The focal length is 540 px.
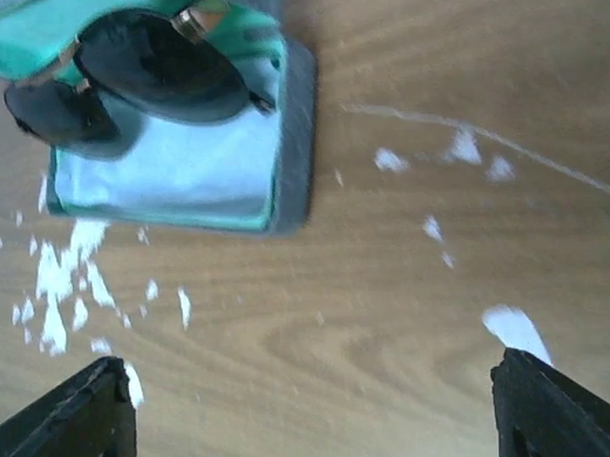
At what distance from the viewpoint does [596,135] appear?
0.410 ft

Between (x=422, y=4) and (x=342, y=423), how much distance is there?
130mm

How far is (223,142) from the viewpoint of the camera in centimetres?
20.4

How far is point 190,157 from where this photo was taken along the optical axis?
0.711 feet

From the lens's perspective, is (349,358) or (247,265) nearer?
(349,358)

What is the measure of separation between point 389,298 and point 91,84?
0.128 m

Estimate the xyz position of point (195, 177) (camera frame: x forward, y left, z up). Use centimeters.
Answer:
(21.5, 4.4, 2.0)

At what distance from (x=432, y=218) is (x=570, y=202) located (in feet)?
0.122

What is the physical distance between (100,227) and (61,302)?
0.056 meters

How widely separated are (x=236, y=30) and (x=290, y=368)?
0.114 m

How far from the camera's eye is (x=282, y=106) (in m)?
0.169

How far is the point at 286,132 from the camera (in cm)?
17.0

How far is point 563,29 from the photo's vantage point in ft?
0.426

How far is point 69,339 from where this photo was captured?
11.27 inches

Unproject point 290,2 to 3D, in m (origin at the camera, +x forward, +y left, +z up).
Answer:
(0.190, 0.005, 0.082)

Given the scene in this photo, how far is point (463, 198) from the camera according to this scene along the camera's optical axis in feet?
0.481

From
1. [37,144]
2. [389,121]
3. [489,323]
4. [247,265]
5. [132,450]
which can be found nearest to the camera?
[132,450]

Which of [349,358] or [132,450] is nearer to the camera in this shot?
[132,450]

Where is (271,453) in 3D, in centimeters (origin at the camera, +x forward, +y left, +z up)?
(19.1, 1.2, -7.8)

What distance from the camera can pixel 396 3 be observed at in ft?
0.528

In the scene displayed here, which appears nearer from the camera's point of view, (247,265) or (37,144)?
(247,265)

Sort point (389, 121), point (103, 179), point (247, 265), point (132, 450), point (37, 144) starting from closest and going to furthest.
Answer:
point (132, 450) → point (389, 121) → point (247, 265) → point (103, 179) → point (37, 144)

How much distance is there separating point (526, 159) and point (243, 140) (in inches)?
3.96
